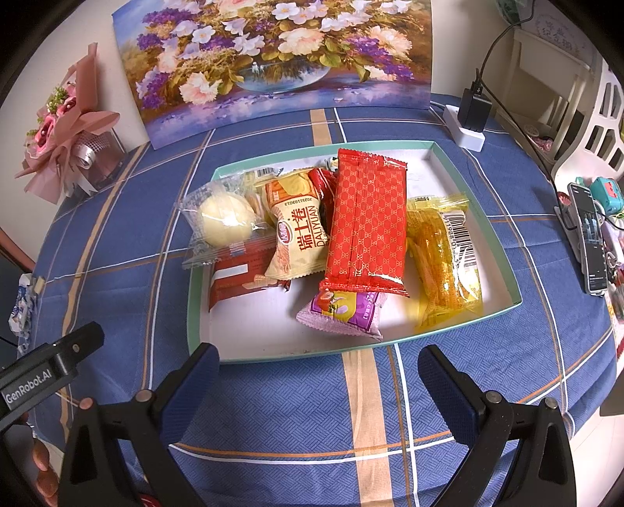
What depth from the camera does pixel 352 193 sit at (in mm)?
171

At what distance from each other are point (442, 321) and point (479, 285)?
0.138 feet

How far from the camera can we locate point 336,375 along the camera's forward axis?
17.9 centimetres

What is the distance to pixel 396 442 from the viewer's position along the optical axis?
0.149 m

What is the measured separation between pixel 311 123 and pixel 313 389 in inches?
15.23

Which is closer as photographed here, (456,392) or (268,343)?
(456,392)

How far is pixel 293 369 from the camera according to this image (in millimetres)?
184

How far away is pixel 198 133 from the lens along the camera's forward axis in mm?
388

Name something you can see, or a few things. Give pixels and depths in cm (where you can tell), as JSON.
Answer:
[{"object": "flower painting", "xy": [273, 59]}, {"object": "snack tray", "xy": [194, 312], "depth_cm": 18.9}]

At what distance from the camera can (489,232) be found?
19.7cm

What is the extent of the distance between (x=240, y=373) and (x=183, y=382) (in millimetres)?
124

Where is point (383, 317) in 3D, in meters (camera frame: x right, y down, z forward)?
(0.057, 0.037, 0.195)

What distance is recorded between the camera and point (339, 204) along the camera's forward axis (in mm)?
168

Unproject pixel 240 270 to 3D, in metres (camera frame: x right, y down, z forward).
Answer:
(-0.065, -0.003, 0.200)

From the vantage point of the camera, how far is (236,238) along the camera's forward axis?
0.650 feet

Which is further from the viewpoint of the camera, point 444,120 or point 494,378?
point 444,120

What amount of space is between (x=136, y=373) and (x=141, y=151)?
0.523 m

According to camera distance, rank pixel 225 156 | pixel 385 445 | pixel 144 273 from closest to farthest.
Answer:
pixel 385 445, pixel 144 273, pixel 225 156
